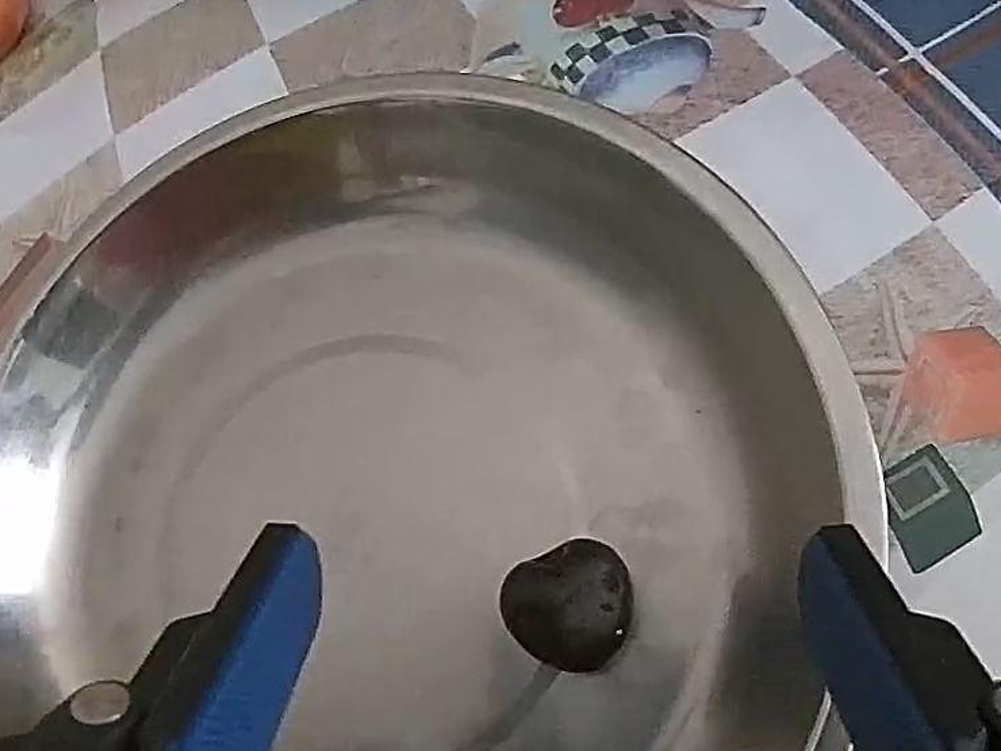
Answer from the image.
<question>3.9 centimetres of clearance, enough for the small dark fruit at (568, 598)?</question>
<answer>yes</answer>
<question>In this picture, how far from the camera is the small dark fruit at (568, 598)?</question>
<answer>The camera is separated from the small dark fruit at (568, 598) by 15.8 centimetres.</answer>
